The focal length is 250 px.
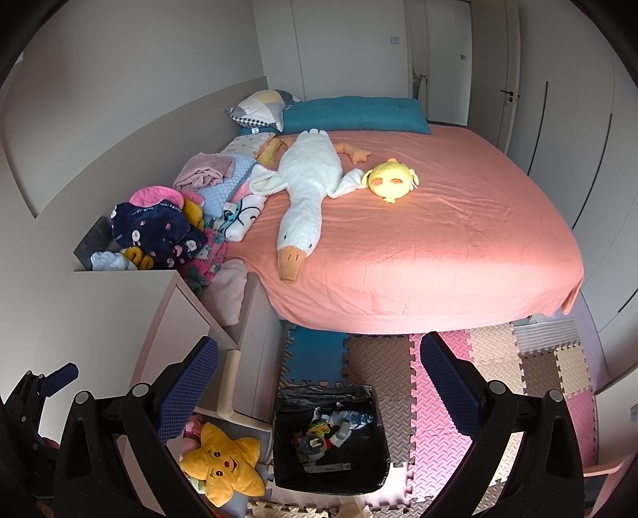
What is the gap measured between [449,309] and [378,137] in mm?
1183

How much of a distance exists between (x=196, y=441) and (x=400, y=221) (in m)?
1.15

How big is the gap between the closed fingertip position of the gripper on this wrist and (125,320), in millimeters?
397

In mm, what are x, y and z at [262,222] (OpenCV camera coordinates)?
(-213, -168, 886)

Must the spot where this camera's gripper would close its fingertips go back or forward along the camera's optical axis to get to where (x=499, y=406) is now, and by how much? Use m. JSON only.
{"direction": "back", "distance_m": 0.076}

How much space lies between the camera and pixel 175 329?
0.38 meters

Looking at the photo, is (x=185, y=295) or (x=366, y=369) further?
(x=366, y=369)

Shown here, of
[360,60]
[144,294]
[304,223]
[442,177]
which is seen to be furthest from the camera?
[360,60]

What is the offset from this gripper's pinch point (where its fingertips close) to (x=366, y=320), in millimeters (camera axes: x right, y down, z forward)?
(181, 166, 796)

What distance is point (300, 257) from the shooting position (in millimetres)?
728

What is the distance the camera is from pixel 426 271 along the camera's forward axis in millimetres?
742

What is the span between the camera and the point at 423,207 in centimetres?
88.3

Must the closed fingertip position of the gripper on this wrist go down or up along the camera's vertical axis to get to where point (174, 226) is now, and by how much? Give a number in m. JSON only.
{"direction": "up", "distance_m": 0.149}

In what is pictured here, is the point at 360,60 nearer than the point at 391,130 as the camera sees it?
No

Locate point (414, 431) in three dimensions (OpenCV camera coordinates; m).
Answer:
(0.364, 0.625, 0.731)

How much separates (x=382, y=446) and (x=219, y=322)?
603 mm

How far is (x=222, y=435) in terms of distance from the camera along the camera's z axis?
746 millimetres

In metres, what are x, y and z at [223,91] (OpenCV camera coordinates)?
(-0.670, -1.232, 1.286)

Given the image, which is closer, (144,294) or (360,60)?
(144,294)

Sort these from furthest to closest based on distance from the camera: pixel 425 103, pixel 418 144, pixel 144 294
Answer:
pixel 425 103 → pixel 418 144 → pixel 144 294

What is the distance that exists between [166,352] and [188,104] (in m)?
1.28

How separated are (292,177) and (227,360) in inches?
27.39

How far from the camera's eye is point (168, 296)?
0.37m

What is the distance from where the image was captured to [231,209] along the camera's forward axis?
2.684 ft

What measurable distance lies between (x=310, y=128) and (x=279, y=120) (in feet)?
0.76

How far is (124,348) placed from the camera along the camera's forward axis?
0.29m

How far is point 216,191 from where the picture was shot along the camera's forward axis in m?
0.82
